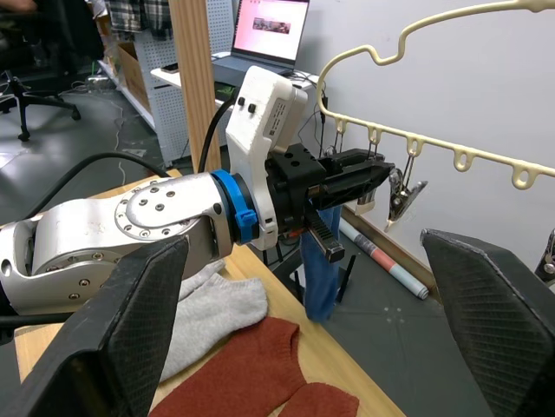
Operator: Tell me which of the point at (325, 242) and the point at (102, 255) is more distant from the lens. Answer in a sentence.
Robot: Of the point at (325, 242) and the point at (102, 255), the one sitting further away is the point at (325, 242).
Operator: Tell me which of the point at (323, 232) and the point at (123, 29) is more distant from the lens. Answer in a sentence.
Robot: Of the point at (323, 232) and the point at (123, 29), the one sitting further away is the point at (123, 29).
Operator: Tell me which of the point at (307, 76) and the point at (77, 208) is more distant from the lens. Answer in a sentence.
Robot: Of the point at (307, 76) and the point at (77, 208), the one sitting further away is the point at (307, 76).
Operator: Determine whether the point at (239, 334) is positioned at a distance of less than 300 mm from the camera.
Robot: nope
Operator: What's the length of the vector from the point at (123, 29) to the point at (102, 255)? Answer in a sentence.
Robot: The segment joining the point at (123, 29) and the point at (102, 255) has a length of 1566 mm.
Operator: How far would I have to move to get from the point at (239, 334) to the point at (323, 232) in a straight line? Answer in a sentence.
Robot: The point at (239, 334) and the point at (323, 232) are 225 mm apart.
